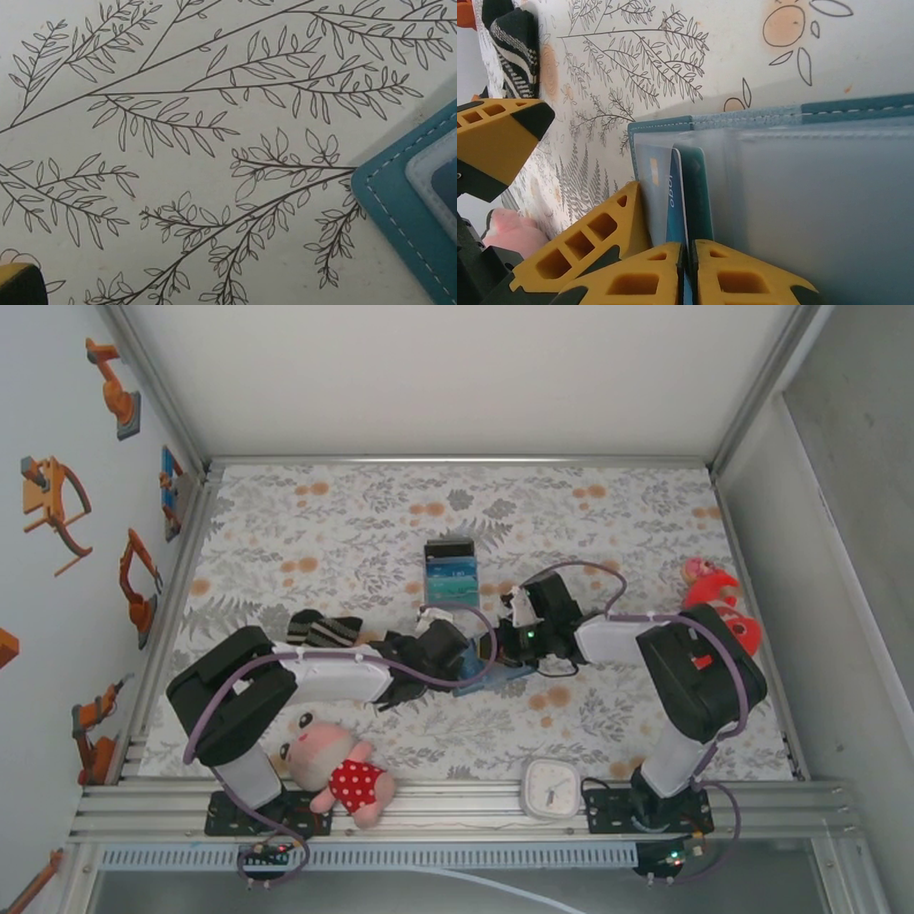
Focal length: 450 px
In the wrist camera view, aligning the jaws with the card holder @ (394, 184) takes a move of 3.2 cm to the right and 1.3 cm up.
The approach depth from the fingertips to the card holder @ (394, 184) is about 1.7 cm.
